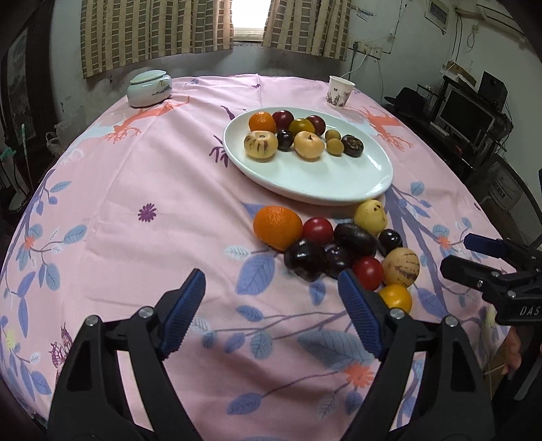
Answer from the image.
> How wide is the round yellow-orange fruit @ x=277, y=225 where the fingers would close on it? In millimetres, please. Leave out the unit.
43
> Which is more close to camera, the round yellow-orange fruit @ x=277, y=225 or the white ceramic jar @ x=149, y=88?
round yellow-orange fruit
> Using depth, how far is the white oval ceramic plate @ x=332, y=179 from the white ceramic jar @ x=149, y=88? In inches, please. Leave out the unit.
19.8
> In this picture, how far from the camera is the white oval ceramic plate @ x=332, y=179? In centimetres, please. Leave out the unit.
27.2
